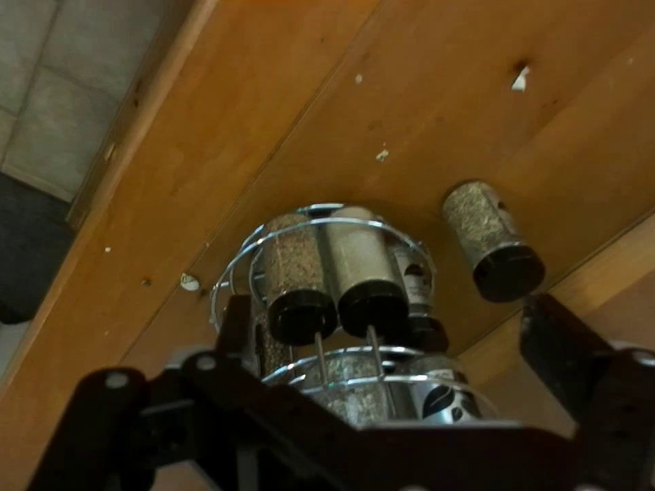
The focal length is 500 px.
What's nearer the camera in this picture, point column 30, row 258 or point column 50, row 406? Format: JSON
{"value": "point column 50, row 406"}
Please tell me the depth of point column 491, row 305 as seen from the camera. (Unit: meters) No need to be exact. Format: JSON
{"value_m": 0.49}
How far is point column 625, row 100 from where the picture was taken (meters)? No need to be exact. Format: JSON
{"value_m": 0.36}
